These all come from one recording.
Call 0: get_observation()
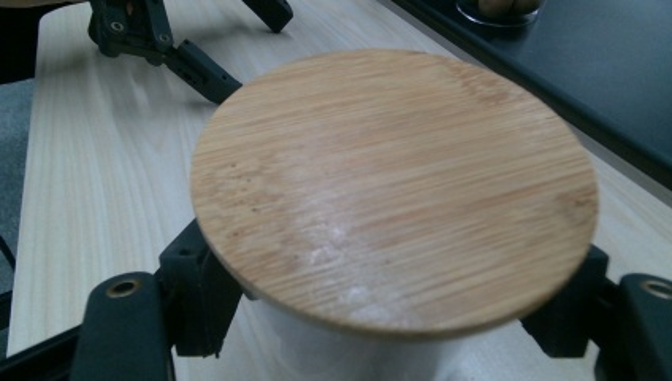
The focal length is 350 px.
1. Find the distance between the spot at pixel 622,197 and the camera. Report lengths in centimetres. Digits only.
18
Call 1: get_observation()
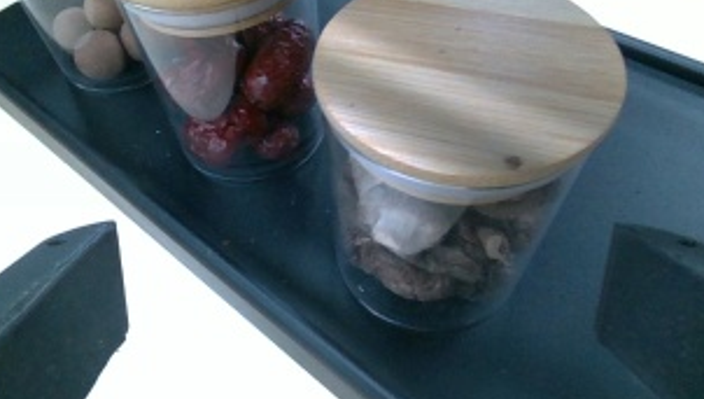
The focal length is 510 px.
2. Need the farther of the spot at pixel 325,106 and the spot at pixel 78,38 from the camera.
spot at pixel 78,38
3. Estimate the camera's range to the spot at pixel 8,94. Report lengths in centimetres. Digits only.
22
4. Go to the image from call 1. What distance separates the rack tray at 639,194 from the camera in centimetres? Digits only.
19
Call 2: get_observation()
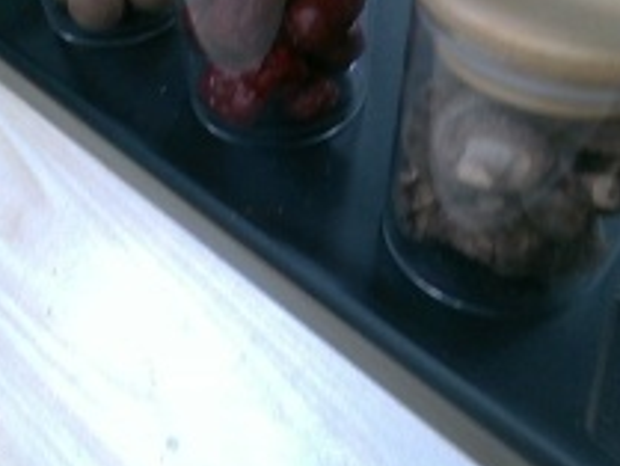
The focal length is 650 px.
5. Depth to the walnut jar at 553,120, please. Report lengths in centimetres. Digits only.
13
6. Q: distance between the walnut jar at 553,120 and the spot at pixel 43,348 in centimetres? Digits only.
14
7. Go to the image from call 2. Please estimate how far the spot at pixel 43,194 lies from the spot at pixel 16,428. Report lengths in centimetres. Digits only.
9
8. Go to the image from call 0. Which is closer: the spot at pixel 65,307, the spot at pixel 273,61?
spot at pixel 65,307
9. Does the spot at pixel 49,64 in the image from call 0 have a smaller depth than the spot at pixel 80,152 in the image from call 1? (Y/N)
N
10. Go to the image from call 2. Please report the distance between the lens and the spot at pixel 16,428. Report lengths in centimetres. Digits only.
16
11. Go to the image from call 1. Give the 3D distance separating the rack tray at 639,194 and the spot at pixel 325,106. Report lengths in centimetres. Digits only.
14
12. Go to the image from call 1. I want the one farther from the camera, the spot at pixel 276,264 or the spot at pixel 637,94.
spot at pixel 637,94
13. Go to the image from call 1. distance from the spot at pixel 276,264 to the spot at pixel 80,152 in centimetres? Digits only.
10
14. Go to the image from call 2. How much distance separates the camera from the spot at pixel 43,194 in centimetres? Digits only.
22
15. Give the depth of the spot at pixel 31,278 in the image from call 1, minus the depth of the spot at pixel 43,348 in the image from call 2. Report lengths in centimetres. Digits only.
-11
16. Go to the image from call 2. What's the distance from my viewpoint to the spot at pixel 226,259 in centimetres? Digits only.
20
